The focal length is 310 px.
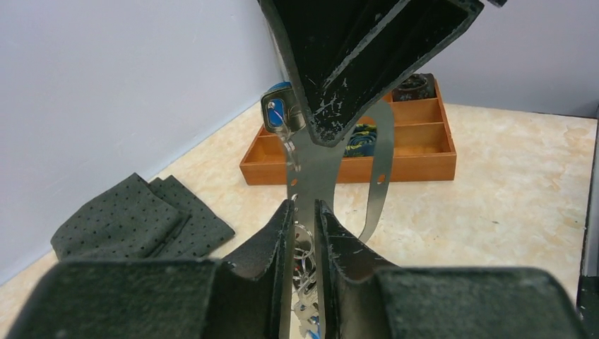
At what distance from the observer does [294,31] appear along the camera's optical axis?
96mm

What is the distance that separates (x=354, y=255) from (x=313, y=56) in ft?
0.219

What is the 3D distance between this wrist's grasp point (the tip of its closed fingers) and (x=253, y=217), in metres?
0.359

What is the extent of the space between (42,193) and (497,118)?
32.83 inches

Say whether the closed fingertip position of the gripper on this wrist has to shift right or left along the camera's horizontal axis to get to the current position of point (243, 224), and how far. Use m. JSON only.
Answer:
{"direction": "left", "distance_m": 0.098}

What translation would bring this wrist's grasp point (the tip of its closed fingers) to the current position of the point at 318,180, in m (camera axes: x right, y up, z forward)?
(0.007, 0.014, 0.003)

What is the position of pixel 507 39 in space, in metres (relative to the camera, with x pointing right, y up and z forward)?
(0.370, 0.236, 0.549)

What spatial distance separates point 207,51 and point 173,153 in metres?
0.256

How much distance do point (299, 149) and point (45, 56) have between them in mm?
585

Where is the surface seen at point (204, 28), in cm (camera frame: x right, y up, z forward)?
(-23.2, 32.7, 70.4)

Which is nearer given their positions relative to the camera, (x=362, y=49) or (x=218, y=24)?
(x=362, y=49)

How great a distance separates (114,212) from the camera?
492 mm

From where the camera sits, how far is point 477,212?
40.6cm

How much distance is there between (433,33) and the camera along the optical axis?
0.097m

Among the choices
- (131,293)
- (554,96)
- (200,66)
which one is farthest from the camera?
(200,66)

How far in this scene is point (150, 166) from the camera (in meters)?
0.679

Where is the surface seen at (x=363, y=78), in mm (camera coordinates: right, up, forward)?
(22, 34, 116)

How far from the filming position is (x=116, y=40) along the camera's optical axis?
0.573m

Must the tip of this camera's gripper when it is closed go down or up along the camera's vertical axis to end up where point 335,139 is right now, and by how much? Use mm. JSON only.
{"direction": "up", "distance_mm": 33}

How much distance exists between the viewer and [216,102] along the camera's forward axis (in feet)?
2.545

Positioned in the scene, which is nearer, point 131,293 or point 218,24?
point 131,293

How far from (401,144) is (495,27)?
10.96 inches

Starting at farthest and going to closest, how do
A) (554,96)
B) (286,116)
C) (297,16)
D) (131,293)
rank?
(554,96), (286,116), (297,16), (131,293)

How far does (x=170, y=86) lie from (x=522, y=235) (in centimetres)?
69.3

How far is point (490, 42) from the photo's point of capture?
1.863 ft

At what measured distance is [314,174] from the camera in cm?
15.0

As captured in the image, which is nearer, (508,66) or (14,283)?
(14,283)
